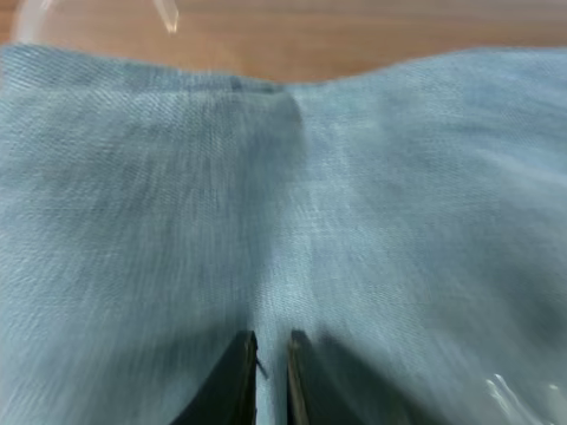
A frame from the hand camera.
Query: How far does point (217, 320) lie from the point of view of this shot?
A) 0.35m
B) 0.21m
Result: B
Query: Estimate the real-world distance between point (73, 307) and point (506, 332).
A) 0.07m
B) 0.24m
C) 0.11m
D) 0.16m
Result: B
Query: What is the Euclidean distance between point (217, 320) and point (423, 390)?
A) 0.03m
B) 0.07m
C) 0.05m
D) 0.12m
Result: D
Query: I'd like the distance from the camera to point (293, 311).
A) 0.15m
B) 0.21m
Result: B
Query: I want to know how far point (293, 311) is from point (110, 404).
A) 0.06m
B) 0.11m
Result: B
